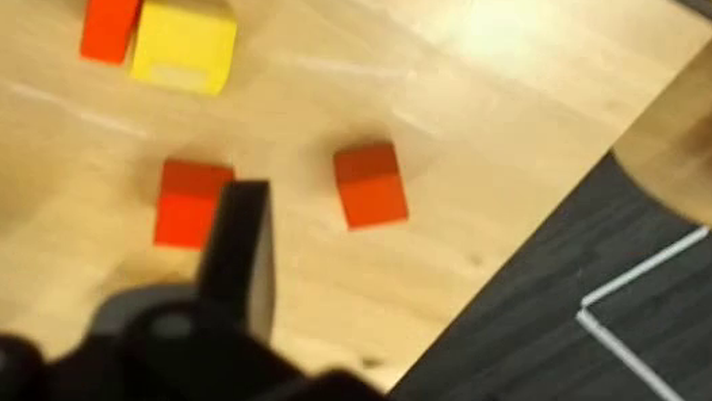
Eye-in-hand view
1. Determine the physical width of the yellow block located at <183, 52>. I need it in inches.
approx. 1.6 in
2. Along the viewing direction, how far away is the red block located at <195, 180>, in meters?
approx. 0.500 m
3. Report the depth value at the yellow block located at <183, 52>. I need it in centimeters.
approx. 42.5 cm
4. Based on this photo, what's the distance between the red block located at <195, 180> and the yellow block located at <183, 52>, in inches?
approx. 3.7 in
